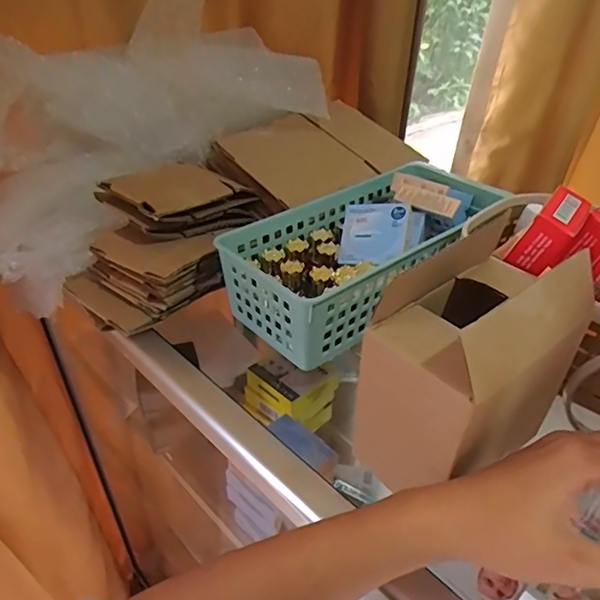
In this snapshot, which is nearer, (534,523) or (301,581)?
(534,523)

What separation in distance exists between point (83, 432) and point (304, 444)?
1.780 feet

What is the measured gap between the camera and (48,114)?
22.82 inches

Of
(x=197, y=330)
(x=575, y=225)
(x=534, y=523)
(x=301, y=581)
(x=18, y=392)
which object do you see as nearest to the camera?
(x=534, y=523)

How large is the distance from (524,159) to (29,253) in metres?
0.935

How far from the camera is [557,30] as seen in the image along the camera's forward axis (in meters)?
0.969

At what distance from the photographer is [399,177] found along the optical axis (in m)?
0.565

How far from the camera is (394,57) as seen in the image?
74.8 cm

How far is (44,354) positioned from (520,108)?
3.122 ft

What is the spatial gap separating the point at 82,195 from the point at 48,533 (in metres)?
0.619

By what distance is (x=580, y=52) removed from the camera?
103.1cm

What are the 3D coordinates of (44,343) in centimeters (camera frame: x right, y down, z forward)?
(-37.4, 6.5, 74.5)

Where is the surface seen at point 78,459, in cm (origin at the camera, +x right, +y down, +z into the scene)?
(-41.1, 29.8, 92.9)

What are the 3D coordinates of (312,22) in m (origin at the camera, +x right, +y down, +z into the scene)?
(0.017, -0.388, 0.777)

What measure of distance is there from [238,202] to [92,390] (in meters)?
0.487

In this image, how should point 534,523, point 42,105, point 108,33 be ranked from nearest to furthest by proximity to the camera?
point 534,523
point 42,105
point 108,33

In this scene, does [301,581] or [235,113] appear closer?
[301,581]

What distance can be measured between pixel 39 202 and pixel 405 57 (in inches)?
20.47

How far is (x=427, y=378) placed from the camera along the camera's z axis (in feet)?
1.006

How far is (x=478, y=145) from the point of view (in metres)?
1.098

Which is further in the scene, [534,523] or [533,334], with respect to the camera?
[533,334]

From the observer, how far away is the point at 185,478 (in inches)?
25.21

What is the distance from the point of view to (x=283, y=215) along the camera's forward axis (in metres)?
0.524
